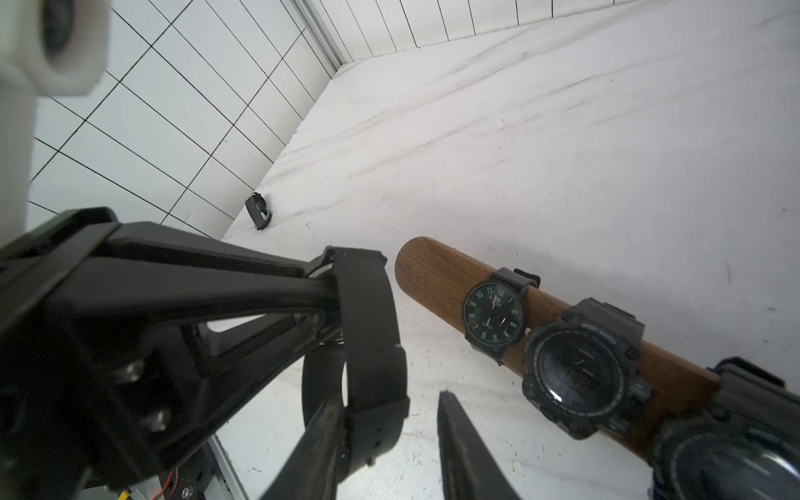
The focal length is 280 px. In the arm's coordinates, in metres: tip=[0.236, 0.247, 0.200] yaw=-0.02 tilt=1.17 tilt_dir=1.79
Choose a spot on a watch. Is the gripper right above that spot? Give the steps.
Watch: pixel (584, 386)
Going straight down, the gripper lands at: (391, 409)
Gap right in the picture ≈ 0.065 m
Gap up in the picture ≈ 0.018 m
Picture right, in the arm's axes = (cos(yaw), sin(yaw)) = (cos(-0.02), sin(-0.02)) = (1.000, -0.020)
Picture up, in the arm's axes = (-sin(yaw), cos(yaw)) = (0.020, 1.000)
Move = gap right × picture right + gap up × picture up = 0.065 × (1.000, -0.020) + 0.018 × (0.020, 1.000) = (0.065, 0.017) m
New position = tip + move = (0.236, 0.247) + (0.065, 0.017) = (0.301, 0.264) m
Length of the move = √(0.065² + 0.017²) = 0.067 m
Lined up (within 0.02 m)? 0.067 ≥ 0.02, so no
